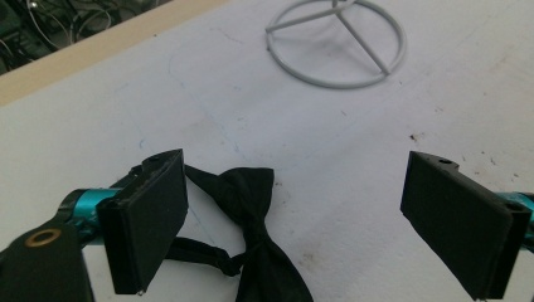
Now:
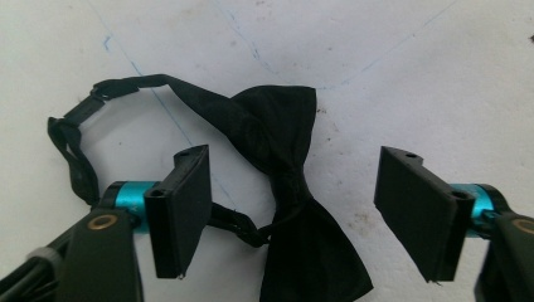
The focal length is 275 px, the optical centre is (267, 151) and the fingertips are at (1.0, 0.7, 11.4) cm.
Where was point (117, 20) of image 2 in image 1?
[150, 130]
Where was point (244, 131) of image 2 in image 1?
[225, 195]
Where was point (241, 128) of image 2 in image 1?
[223, 193]
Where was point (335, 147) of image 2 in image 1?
[288, 208]
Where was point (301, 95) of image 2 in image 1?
[264, 172]
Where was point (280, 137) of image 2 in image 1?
[249, 199]
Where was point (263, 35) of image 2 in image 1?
[241, 138]
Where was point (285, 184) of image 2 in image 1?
[250, 227]
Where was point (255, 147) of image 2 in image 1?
[231, 205]
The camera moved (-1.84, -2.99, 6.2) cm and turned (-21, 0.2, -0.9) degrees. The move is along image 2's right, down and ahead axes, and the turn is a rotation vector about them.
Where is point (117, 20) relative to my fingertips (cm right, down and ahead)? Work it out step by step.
In image 1: (150, 130)
Lens distortion: small
Corrected for the turn = (150, 130) rotated by (21, -0.2, 0.9) degrees = (138, 18)
Disparity in x = 138 − 117 = 21 px
Pixels from centre = 138 − 267 = -129 px
Depth = (focal length × move right − pixels from centre × move ahead) / disparity = (275 × (-1.84) − (-129) × 6.2) / 21 = (-506 − (-799.8)) / 21 = 293.8 / 21 = 14.0 cm
Right of the camera = (x − centre x) × depth / focal length = (117 − 267) × 14.0 / 275 = -7.6 cm
Down from the camera = (y − centre y) × depth / focal length = (20 − 151) × 14.0 / 275 = -6.7 cm
Offset = (right, down, depth) − fingertips = (-7.6, -6.7, 14.0) − (1.0, 0.7, 11.4) = (-8.6, -7.4, 2.6) cm
If I closed now, would that point be between the fingertips? no
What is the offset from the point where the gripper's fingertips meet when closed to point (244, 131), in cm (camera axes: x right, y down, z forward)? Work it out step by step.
In image 1: (225, 195)
Lens distortion: small
Corrected for the turn = (225, 195) rotated by (21, -0.2, 0.9) degrees = (224, 92)
Disparity in y = 92 − 131 = -39 px
Pixels from centre = 92 − 151 = -59 px
Depth = (focal length × move down − pixels from centre × move ahead) / disparity = (275 × (-2.99) − (-59) × 6.2) / (-39) = (-822.25 − (-365.8)) / (-39) = -456.45 / (-39) = 11.7 cm
Right of the camera = (x − centre x) × depth / focal length = (244 − 267) × 11.7 / 275 = -1.0 cm
Down from the camera = (y − centre y) × depth / focal length = (131 − 151) × 11.7 / 275 = -0.9 cm
Offset = (right, down, depth) − fingertips = (-1.0, -0.9, 11.7) − (1.0, 0.7, 11.4) = (-2.0, -1.6, 0.3) cm
If I closed now, would that point be between the fingertips? maybe
